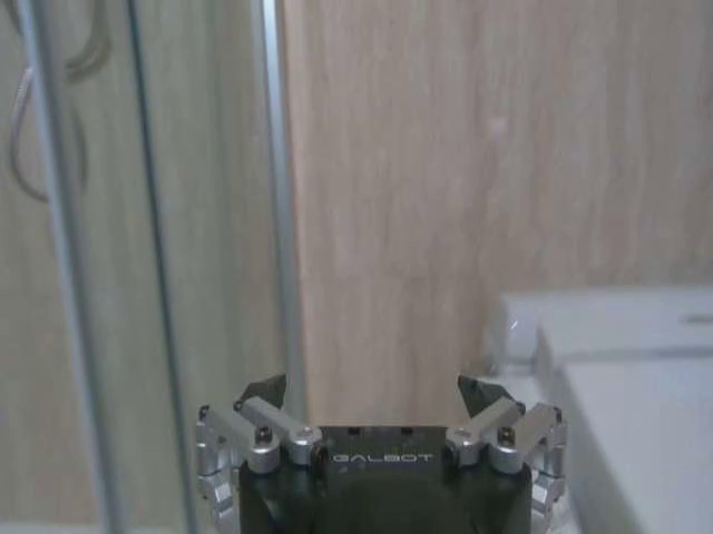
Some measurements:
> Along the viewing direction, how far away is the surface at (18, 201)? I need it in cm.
79.0 cm
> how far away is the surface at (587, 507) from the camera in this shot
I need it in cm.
36.1 cm
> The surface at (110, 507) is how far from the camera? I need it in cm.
33.8 cm
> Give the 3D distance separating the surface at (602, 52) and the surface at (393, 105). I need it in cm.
38.6 cm
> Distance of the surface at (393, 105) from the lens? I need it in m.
0.709 m
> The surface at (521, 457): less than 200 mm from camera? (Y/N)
Y
